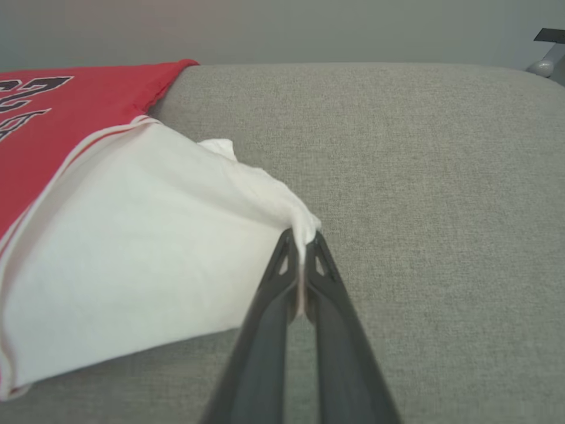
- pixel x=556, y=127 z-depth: 0.23 m
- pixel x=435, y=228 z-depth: 0.18 m
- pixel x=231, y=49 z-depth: 0.44 m
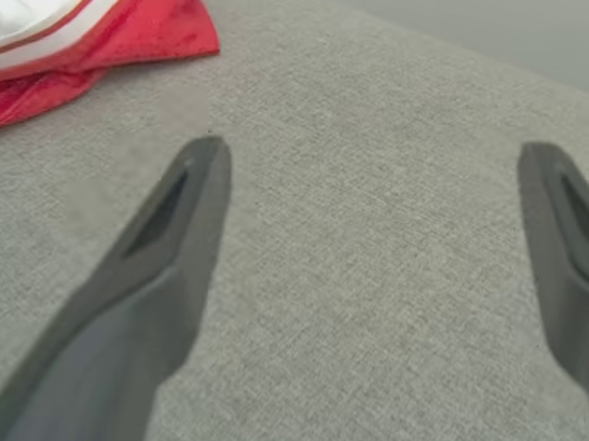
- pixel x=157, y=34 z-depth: 0.36 m
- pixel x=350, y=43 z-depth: 0.41 m
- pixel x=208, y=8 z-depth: 0.45 m
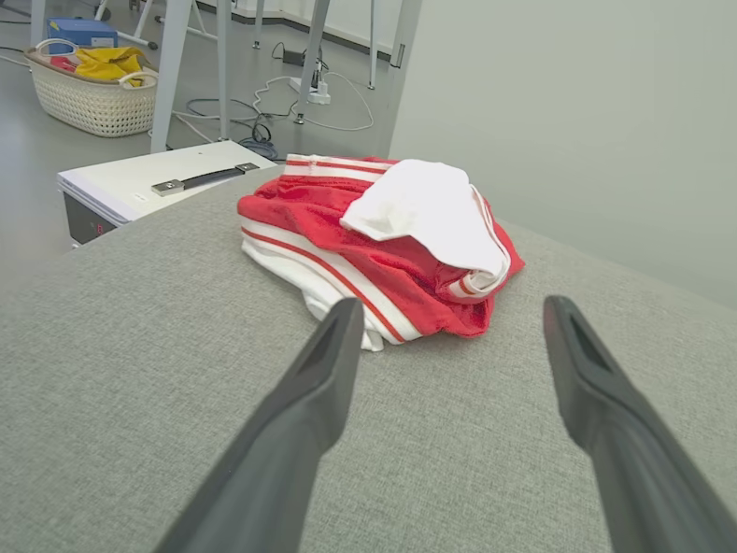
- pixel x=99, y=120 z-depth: 1.22 m
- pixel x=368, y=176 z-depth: 0.33 m
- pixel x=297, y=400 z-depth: 0.08 m
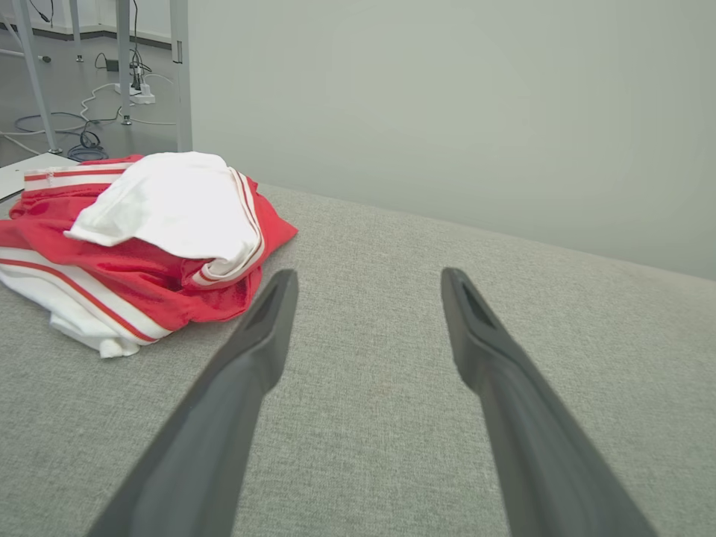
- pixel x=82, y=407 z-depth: 0.19 m
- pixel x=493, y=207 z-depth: 0.67 m
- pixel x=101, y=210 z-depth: 0.22 m
